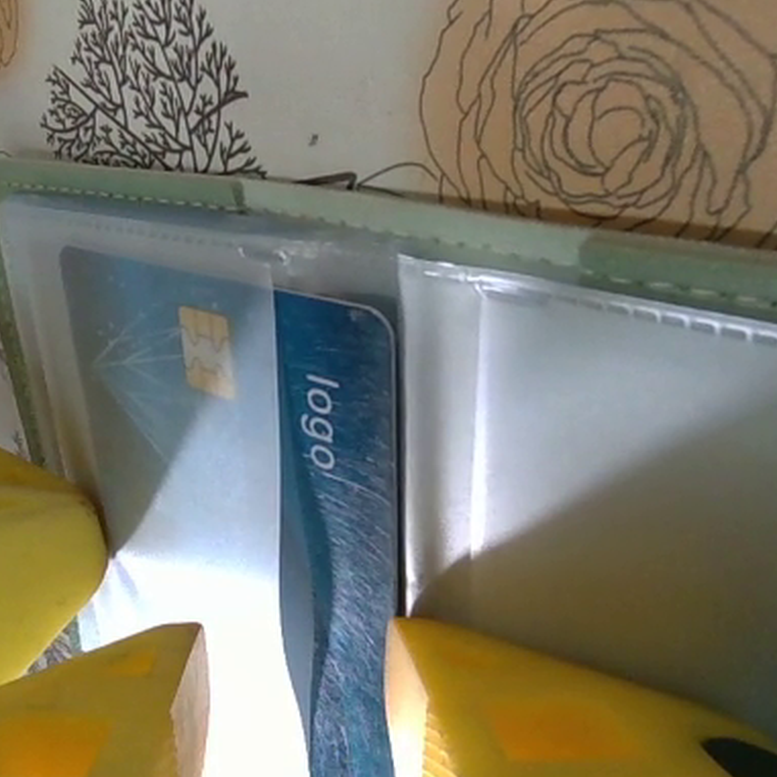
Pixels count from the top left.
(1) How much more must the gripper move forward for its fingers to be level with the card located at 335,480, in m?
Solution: 0.008
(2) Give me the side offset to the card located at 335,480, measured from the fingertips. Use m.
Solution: 0.004 right
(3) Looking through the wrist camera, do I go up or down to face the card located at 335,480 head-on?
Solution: up
